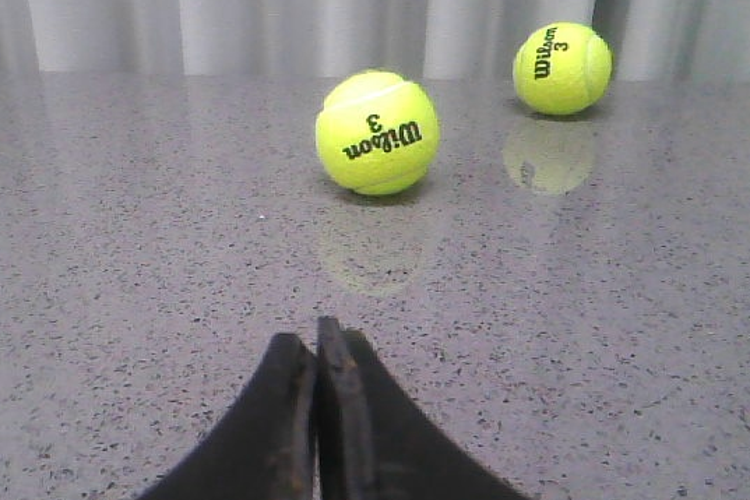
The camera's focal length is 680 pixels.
If a robot asked for the item further left, in the camera's view, chose wrongly, which did it take, the Wilson tennis ball near (376,120) or the plain yellow-green ball near (562,64)? the plain yellow-green ball
If a cover slid in from the right edge of the image, would the Wilson tennis ball near (376,120) be hidden after or before the plain yellow-green ball near (562,64)? after
